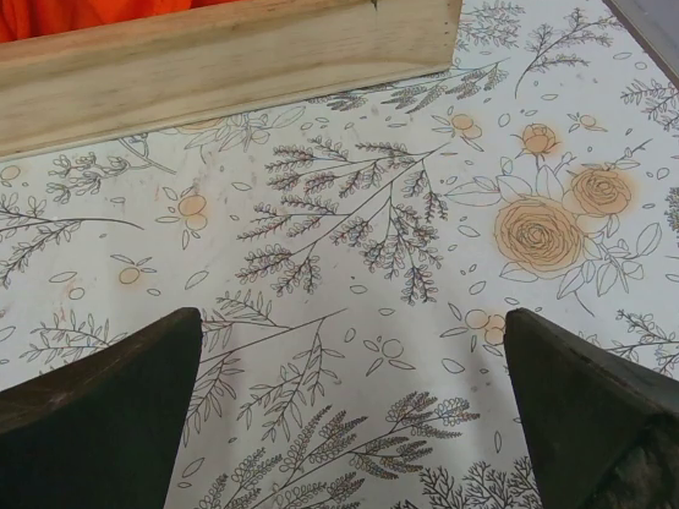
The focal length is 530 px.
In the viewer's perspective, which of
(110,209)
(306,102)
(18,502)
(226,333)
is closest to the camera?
(18,502)

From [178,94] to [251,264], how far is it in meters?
0.092

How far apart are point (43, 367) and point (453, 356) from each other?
16.1cm

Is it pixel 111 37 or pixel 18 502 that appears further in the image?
pixel 111 37

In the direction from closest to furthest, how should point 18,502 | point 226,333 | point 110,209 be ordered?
1. point 18,502
2. point 226,333
3. point 110,209

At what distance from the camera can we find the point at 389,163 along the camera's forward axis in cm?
25.4

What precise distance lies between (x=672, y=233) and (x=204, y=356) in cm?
20.8

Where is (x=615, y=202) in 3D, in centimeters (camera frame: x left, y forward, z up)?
(-12.7, 23.9, 2.4)

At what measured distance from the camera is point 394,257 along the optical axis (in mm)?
229

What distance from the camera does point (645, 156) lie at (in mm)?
251

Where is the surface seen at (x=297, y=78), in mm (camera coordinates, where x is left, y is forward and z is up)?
(20, 262, 87)

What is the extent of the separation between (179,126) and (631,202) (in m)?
0.221

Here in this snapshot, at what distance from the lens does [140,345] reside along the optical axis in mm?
114

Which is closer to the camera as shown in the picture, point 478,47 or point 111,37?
point 111,37

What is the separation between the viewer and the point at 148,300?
222 millimetres

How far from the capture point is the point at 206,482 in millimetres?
186

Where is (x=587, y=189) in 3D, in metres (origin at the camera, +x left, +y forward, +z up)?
(-0.116, 0.243, 0.031)

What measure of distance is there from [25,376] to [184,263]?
0.074m

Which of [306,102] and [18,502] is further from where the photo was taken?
[306,102]

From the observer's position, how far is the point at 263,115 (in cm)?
27.1

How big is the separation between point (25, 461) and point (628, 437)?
8.9 centimetres

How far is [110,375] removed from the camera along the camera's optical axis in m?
0.098

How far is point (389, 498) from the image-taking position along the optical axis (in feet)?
0.596
